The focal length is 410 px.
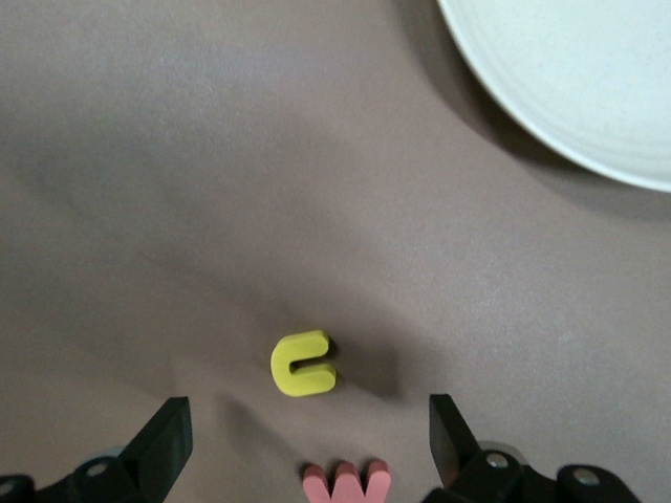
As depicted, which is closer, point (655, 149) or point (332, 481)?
point (655, 149)

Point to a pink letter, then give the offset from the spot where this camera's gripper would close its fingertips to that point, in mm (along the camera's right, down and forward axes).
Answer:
(346, 482), offset (14, 34, 1)

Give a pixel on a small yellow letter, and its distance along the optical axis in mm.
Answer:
(282, 365), 159 mm

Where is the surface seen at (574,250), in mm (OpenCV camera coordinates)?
(96, -1, 164)

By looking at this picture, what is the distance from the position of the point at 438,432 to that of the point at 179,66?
164 millimetres

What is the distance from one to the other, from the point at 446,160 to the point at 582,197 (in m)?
0.058

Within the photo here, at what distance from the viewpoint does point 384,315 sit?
0.166 meters

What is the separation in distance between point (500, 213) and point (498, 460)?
95 mm

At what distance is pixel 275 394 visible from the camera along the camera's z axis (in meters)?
0.168

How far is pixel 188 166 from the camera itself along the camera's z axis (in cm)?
16.0

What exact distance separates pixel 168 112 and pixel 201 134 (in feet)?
0.051

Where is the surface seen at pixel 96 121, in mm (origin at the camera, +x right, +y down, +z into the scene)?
(-95, -52, 158)

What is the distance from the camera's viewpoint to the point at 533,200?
162mm

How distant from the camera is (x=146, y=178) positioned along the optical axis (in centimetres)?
16.0

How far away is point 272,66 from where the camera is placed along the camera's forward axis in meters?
0.157

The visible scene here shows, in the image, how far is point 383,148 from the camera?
16.0cm

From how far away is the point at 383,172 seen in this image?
0.527 ft
